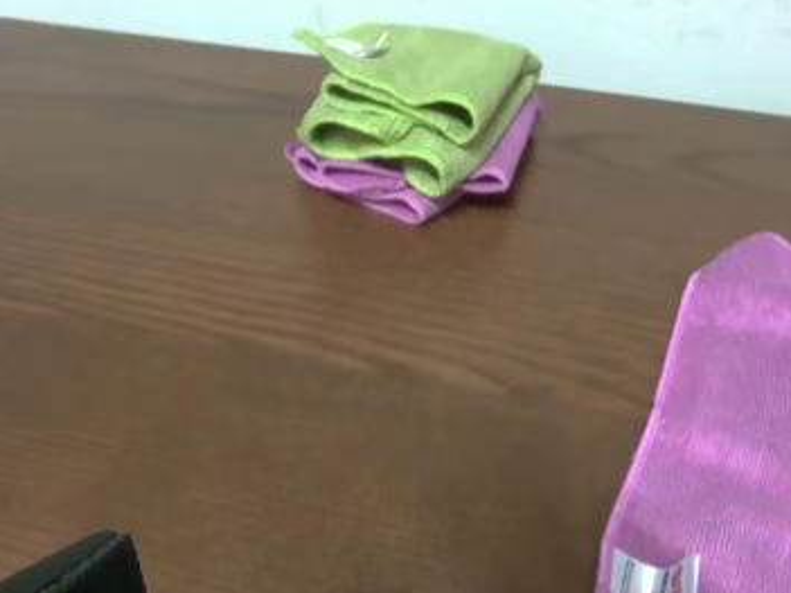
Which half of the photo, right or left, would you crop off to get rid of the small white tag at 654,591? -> right
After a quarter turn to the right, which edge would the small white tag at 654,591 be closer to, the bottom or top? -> bottom
